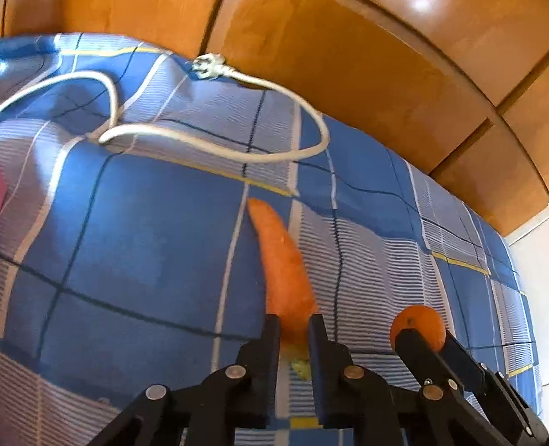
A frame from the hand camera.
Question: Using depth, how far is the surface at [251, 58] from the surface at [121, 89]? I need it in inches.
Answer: 5.9 inches.

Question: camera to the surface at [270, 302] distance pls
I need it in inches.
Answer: 5.4 inches.

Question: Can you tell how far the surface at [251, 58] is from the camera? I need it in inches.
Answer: 10.3 inches.

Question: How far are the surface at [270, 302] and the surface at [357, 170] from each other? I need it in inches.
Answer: 7.0 inches.

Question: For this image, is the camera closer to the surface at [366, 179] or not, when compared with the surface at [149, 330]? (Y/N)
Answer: N.

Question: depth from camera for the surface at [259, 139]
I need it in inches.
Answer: 8.7 inches.

